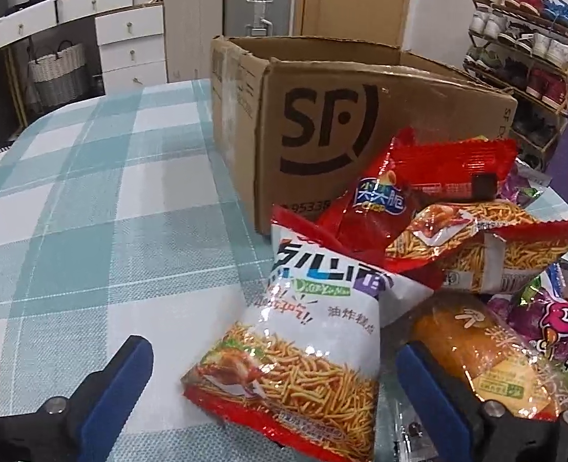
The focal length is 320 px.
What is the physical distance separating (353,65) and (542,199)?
41.7cm

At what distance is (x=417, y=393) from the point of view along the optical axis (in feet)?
0.292

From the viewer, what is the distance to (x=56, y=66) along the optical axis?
1399mm

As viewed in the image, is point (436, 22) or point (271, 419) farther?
point (436, 22)

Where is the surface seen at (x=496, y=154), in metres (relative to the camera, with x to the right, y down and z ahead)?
(0.126, -0.047, 0.153)

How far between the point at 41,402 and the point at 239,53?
0.274 m

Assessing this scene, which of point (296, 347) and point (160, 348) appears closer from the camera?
point (296, 347)

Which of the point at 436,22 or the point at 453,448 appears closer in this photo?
the point at 453,448

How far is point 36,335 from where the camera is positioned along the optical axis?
162 millimetres

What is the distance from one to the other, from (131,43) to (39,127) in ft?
5.000

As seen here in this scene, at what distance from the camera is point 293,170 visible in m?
0.205

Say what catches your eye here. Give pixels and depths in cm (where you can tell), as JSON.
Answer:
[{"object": "open SF cardboard box", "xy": [364, 104], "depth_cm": 18.4}, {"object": "orange bread pack", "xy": [488, 356], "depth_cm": 13.0}, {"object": "shoe rack", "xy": [528, 43]}]

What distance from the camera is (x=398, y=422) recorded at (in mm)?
143

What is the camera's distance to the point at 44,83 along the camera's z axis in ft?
4.786

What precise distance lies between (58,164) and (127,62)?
172.5 centimetres

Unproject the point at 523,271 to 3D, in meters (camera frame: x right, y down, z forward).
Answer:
(0.134, 0.020, 0.137)

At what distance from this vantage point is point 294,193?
21.8cm

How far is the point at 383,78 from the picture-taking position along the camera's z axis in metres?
0.177
